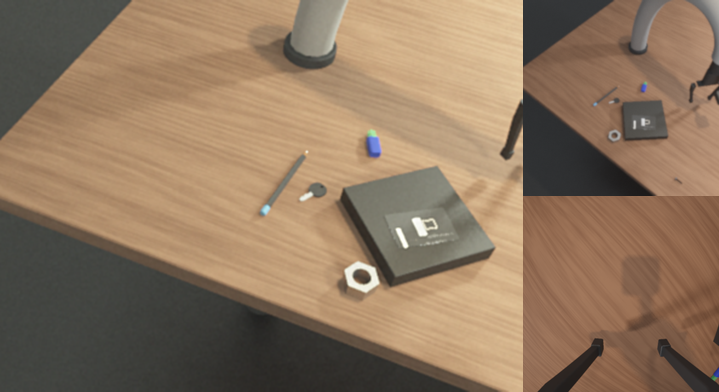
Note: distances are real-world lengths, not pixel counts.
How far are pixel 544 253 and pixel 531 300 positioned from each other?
78 mm

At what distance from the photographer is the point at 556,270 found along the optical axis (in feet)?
0.50

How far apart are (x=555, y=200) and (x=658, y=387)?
37.0cm

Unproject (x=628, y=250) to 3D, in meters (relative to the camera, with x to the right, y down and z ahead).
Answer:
(0.008, -0.053, 0.143)

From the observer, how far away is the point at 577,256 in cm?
14.8

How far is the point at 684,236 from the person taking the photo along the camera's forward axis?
0.14 metres

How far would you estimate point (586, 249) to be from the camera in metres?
0.15

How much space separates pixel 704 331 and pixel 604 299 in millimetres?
159

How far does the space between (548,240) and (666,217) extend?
169mm

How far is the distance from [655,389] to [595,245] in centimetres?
26.3

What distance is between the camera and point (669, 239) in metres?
0.14

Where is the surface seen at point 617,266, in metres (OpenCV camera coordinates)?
(-0.004, -0.034, 0.147)

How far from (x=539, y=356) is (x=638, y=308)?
20.9cm

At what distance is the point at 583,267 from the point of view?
0.490 ft

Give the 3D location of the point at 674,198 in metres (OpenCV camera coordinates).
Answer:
(0.075, -0.137, 0.127)

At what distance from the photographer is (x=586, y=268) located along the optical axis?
149 millimetres

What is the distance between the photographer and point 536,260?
15.2 centimetres

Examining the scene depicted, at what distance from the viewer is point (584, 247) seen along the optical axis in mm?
146
